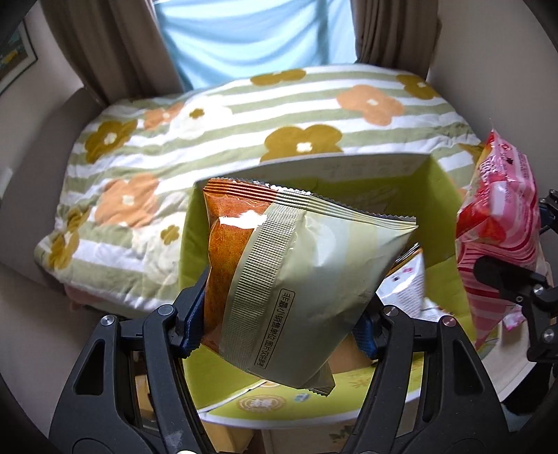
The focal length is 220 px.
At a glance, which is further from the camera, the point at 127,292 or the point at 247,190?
the point at 127,292

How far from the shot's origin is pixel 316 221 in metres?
0.080

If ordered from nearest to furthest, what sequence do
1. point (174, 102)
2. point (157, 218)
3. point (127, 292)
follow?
point (127, 292), point (157, 218), point (174, 102)

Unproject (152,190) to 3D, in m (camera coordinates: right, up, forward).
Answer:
(-0.442, 0.085, 0.651)

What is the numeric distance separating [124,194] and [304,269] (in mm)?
790

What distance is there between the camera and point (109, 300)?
1.506ft

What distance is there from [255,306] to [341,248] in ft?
0.127

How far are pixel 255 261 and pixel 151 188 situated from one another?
2.417 ft

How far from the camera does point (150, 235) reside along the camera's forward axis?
0.560 meters

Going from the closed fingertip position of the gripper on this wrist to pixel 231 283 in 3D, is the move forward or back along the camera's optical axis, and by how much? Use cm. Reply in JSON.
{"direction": "back", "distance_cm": 5.4}

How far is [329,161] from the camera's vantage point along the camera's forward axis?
0.243 meters

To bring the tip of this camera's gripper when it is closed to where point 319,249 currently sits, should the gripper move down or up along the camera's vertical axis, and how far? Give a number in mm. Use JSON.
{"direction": "up", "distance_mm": 22}

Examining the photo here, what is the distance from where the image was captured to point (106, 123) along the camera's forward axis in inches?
31.61

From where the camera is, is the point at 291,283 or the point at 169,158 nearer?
the point at 291,283

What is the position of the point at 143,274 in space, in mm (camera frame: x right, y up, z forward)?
(-387, -170, 504)

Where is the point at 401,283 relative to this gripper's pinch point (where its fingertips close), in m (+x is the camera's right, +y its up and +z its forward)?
(0.134, -0.040, 0.070)

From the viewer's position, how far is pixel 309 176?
0.259 m

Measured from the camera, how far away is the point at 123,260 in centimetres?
50.2

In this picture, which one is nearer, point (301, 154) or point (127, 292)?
point (127, 292)

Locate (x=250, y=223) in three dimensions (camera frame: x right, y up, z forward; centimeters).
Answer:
(-1.1, -0.3, 8.1)

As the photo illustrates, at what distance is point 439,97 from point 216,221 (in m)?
1.269

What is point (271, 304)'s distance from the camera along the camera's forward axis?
0.074 metres

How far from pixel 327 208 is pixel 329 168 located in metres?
0.181

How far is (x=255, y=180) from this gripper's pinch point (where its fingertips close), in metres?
0.148

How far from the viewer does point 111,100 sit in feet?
2.892

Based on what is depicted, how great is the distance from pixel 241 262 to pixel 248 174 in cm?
18.4

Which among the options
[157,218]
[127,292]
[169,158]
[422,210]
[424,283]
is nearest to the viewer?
[424,283]
